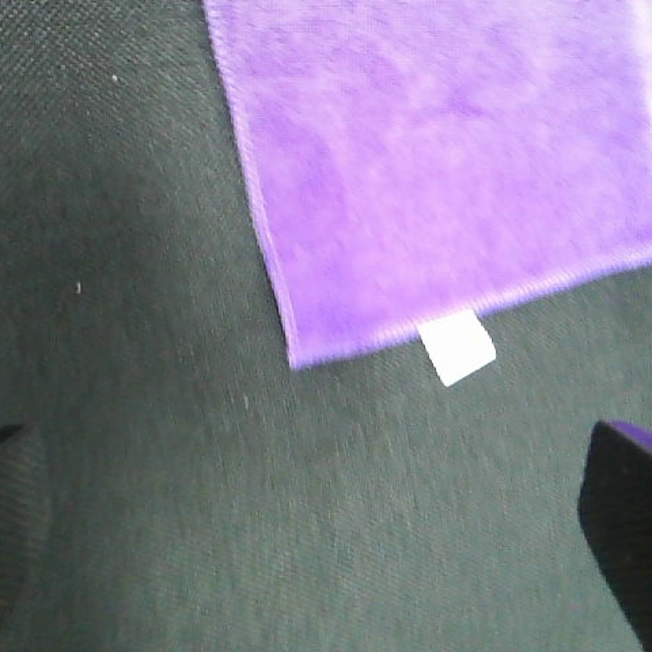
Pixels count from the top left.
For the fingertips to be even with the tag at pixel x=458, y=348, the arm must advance 13.6 centimeters.
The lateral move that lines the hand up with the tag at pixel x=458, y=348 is 5.8 centimeters to the right.
